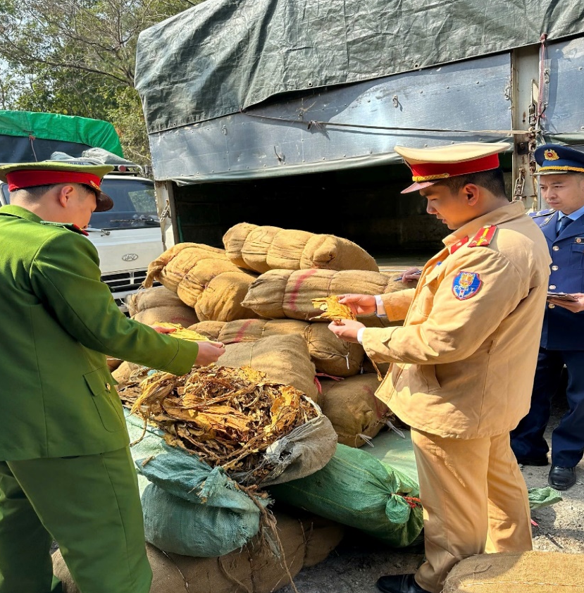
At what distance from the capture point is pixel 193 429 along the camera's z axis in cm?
233

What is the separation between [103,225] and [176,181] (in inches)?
82.0

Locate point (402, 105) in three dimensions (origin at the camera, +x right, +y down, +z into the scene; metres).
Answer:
(0.84, -1.45, 4.23)

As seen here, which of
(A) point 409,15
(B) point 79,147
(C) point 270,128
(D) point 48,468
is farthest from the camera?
(B) point 79,147

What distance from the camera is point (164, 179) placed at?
18.7 feet

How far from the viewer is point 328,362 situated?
364 centimetres

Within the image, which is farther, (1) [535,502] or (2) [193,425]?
(1) [535,502]

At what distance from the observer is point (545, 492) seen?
285cm

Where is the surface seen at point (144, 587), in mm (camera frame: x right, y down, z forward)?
(-527, 1043, 2009)

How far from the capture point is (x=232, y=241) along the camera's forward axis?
14.7 feet

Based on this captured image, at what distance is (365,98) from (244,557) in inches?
136

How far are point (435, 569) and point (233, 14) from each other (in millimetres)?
4613

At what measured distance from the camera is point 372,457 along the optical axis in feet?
8.85

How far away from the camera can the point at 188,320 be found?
4.57 m

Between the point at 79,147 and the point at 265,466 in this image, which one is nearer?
the point at 265,466

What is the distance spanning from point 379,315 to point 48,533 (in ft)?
5.58

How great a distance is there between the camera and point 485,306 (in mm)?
1872

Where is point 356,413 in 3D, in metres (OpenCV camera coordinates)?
(0.38, 0.70, 3.31)

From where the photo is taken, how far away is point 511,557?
6.41ft

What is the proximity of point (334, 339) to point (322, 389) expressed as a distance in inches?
13.2

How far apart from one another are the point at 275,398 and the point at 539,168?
7.44ft

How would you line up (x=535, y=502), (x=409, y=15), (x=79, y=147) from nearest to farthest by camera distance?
(x=535, y=502) → (x=409, y=15) → (x=79, y=147)

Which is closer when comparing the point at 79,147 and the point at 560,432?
the point at 560,432
